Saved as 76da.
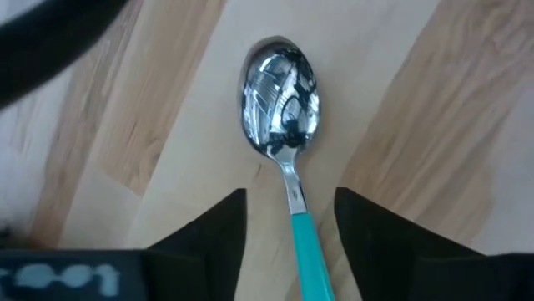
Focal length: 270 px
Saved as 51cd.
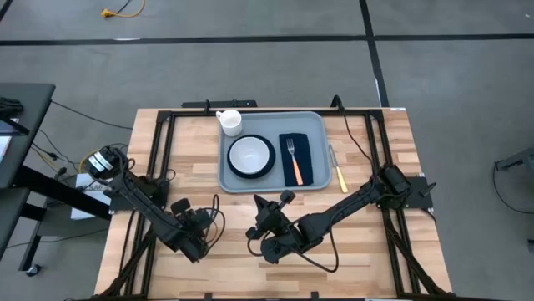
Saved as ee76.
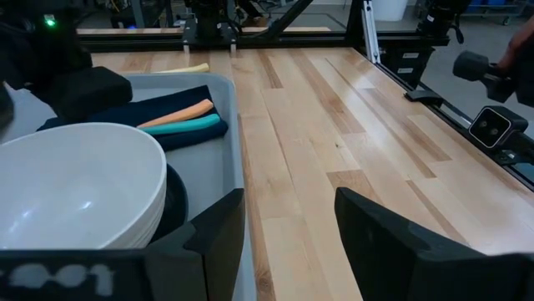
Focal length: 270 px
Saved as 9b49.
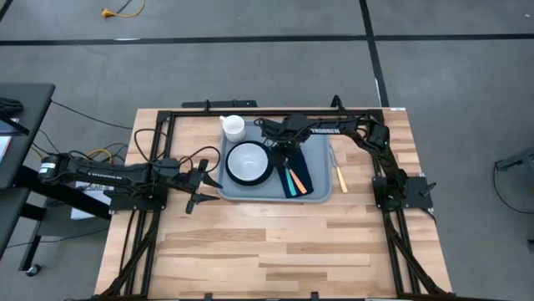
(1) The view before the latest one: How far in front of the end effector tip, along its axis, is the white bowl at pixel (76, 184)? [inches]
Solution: 4.7
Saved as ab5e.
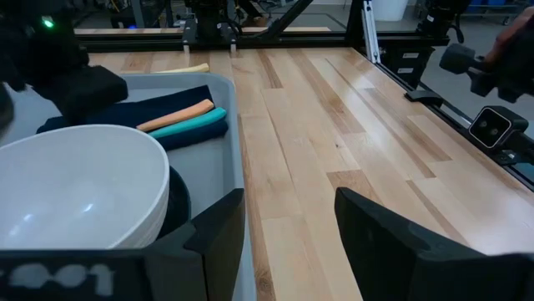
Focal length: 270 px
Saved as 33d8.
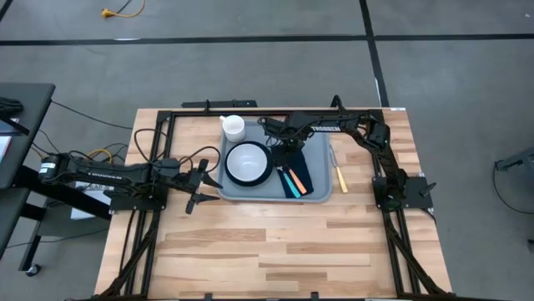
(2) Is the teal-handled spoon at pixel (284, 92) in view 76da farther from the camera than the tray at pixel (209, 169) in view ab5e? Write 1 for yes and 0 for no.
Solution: 0
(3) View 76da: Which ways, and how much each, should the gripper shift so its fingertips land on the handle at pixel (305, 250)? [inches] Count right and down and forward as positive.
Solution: (0.2, 1.0, 0.0)
